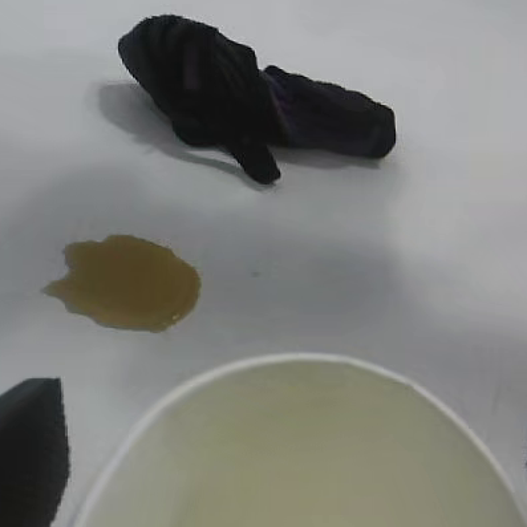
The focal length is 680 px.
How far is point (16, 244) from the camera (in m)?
0.225
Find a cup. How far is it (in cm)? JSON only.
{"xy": [312, 518], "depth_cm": 14.5}
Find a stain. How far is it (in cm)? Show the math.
Position in the image: (128, 283)
Edges: (64, 255), (191, 310)
Span in pixels = √((191 − 64)² + (310 − 255)²) = 138 px
Real span ≈ 4.7 cm
Depth = focal length × real span ÷ span in pixels = 680 × 4.7 ÷ 138 = 23.2 cm
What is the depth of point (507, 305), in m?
0.247
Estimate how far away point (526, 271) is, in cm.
26.3
